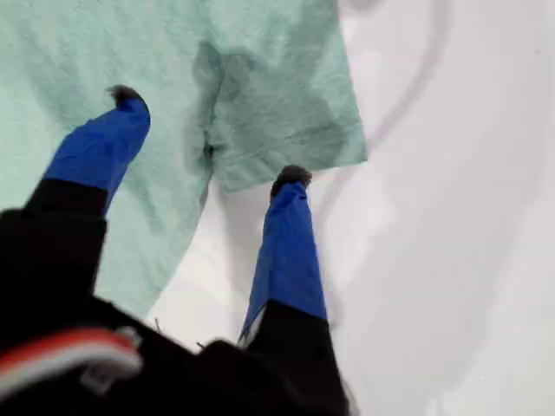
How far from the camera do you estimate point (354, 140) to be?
23.0cm

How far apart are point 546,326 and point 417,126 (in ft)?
0.464

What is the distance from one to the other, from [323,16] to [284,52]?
0.026m

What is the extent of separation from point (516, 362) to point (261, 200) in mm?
185

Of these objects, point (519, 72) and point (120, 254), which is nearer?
point (519, 72)

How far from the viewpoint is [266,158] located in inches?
9.61

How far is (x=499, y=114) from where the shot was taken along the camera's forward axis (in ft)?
0.693

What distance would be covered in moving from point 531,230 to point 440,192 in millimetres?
51

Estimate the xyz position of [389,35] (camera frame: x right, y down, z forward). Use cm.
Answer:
(5.6, -8.4, 20.7)

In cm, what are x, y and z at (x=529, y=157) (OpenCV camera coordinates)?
(12.8, -2.6, 21.6)

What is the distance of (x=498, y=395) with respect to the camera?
0.903 feet

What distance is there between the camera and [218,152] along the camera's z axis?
0.817 feet

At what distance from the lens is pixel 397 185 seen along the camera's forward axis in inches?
9.25

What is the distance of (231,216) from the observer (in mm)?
266

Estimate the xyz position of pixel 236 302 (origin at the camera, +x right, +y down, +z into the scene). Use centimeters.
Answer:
(-2.6, 6.4, 29.0)

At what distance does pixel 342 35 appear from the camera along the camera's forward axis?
211mm

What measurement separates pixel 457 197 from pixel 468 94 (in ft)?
0.178

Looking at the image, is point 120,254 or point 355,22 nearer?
point 355,22

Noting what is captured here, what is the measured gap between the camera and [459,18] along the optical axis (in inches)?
7.87

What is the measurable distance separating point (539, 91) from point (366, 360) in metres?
0.190
